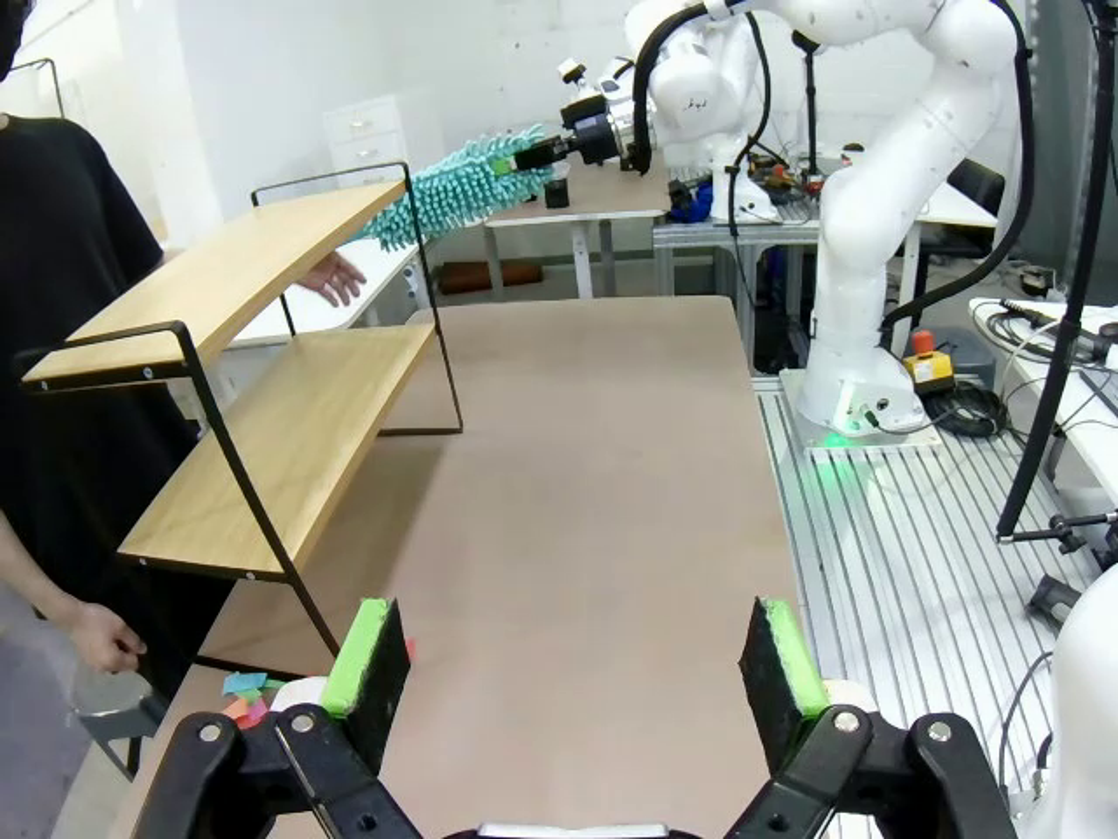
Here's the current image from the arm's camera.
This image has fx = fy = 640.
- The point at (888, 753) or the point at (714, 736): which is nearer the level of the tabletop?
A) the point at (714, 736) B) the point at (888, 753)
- A
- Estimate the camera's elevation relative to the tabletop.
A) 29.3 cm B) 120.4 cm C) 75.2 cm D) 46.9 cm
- D
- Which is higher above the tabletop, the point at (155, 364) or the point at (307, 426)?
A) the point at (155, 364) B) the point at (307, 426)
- A
